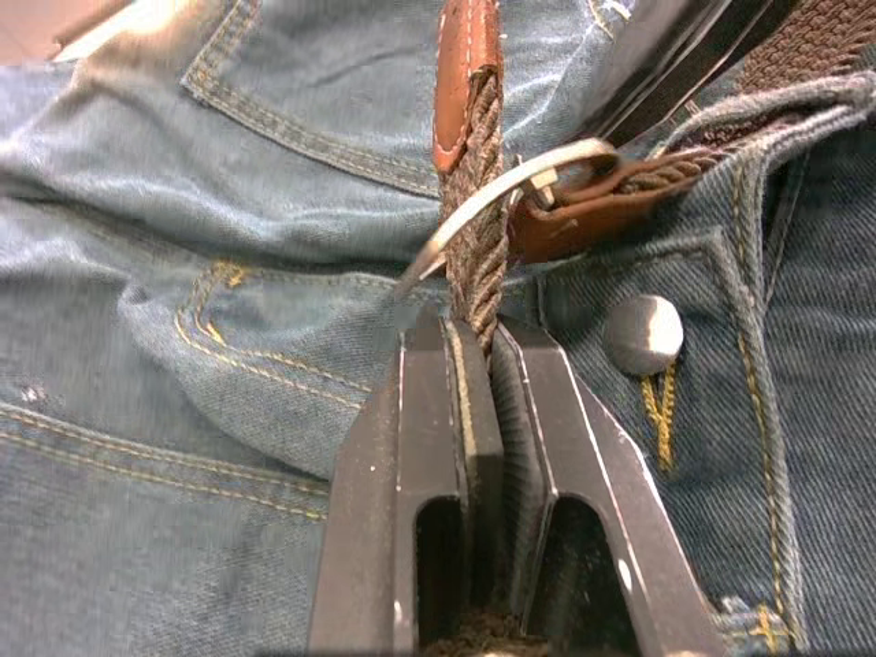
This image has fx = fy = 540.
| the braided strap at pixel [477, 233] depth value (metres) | 0.086 |
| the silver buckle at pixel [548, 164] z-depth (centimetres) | 8.8 |
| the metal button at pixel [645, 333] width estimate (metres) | 0.014 |
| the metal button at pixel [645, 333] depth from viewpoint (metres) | 0.092 |
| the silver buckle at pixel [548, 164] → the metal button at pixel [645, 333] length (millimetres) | 33 |
